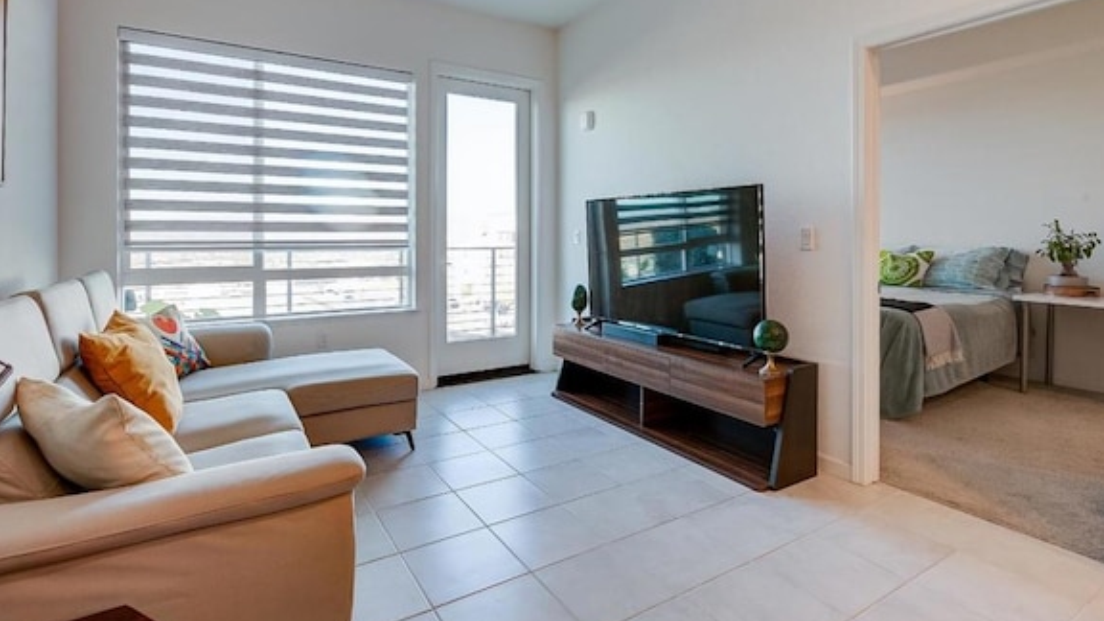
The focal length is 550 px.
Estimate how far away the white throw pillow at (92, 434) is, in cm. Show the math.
Endpoints: (21, 426), (189, 459)
Real size ≈ 37.5 cm
Size in pixels = √((189 - 21)² + (459 - 426)²) = 171 px
Depth = focal length × real size / size in pixels = 550 × 37.5 / 171 = 120.6 cm
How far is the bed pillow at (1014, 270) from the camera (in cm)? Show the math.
Endpoints: (1019, 249), (1009, 291)
Real size ≈ 32.9 cm
Size in pixels = √((1019 - 1009)² + (291 - 249)²) = 43 px
Depth = focal length × real size / size in pixels = 550 × 32.9 / 43 = 420.8 cm
